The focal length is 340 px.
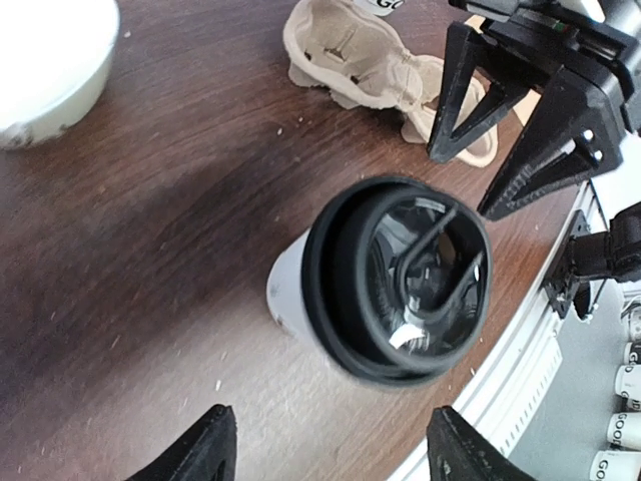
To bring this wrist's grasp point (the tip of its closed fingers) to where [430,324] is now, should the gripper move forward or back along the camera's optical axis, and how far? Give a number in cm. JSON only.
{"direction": "forward", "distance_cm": 2.7}

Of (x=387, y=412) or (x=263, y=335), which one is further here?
(x=387, y=412)

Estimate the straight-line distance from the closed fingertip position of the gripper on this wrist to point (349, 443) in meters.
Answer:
0.159

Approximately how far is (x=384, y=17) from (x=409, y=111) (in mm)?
172

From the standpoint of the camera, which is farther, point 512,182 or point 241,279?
point 241,279

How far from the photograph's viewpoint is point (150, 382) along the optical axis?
0.175 metres

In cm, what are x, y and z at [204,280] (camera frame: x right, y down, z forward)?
(-7.8, 1.8, 20.0)

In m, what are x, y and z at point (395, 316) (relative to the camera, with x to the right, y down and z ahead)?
(0.022, 0.022, 0.112)

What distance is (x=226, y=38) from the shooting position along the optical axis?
231 millimetres

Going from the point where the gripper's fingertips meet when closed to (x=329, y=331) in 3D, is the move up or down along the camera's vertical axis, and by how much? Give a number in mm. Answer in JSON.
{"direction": "up", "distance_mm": 25}

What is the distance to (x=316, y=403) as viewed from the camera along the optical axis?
8.60 inches

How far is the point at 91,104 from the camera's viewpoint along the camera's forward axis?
15.6 cm

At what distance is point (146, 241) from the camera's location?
0.616ft

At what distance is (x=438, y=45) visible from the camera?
0.353 metres

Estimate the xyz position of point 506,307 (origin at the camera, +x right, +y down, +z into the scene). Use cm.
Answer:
(18.9, 6.0, 32.3)

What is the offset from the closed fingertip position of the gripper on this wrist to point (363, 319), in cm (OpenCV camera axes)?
(1.0, -3.1, 1.4)

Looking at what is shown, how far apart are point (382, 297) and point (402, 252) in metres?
0.019

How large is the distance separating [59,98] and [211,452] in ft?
0.551

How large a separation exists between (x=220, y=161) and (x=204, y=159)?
11mm

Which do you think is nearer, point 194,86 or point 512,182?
point 512,182

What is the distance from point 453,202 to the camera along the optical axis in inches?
5.04

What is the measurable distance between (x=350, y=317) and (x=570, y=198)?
0.521 m

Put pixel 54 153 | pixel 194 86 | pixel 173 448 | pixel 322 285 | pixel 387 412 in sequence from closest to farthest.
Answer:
pixel 173 448 → pixel 322 285 → pixel 54 153 → pixel 194 86 → pixel 387 412

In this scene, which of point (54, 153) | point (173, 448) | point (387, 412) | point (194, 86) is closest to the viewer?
point (173, 448)

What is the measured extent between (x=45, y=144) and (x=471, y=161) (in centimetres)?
32.5

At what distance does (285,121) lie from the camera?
0.243m

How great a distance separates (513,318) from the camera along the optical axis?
326 millimetres
